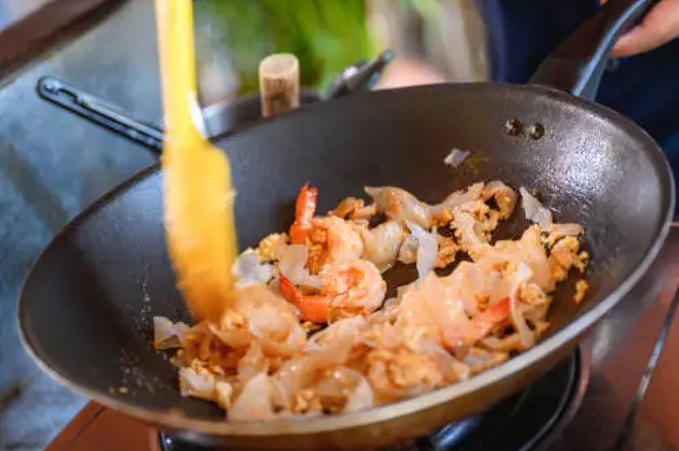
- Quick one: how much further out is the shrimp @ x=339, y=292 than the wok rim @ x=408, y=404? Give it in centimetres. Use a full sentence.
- Taking the wok rim @ x=408, y=404 as the reference, the shrimp @ x=339, y=292 is farther away by 13.8 cm.
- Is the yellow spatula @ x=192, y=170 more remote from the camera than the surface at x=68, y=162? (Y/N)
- N
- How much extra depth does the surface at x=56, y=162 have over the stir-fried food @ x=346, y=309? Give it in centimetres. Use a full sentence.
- The surface at x=56, y=162 sits deeper in the scene than the stir-fried food @ x=346, y=309, by 28.7 cm.
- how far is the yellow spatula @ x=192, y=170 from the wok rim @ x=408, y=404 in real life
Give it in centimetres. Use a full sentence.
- The distance from the wok rim @ x=408, y=404 to the yellow spatula @ x=192, y=170 is 19.7 cm.
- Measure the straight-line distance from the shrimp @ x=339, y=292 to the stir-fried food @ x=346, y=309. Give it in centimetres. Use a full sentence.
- As the crow flies, the shrimp @ x=339, y=292 to the stir-fried food @ x=346, y=309 is 1.1 cm.
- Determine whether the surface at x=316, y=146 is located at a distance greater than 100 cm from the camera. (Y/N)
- N
